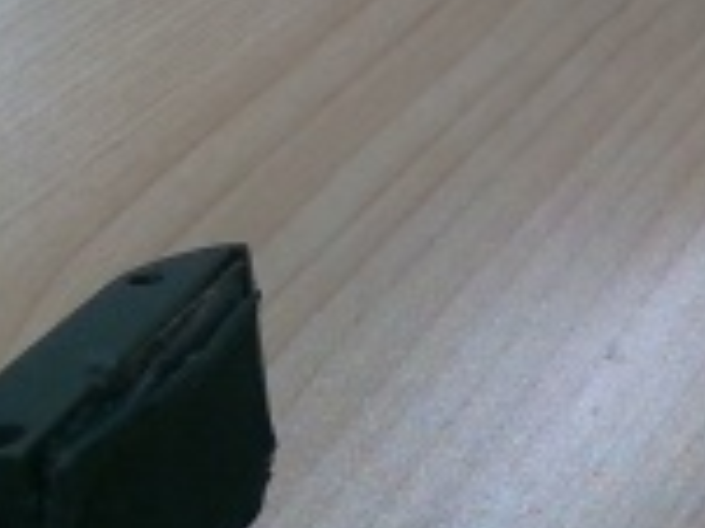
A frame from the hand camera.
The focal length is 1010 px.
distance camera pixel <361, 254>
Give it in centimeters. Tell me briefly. 16.0 cm or so.
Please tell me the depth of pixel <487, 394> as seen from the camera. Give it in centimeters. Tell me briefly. About 14.2 cm.
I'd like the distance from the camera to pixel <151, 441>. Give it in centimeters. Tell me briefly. 8.3 cm or so.
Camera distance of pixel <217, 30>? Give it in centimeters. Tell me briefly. That's 19.2 cm.
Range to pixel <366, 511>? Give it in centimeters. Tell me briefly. Close to 13.6 cm.
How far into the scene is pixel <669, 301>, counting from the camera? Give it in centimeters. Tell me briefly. I'd estimate 14.5 cm.
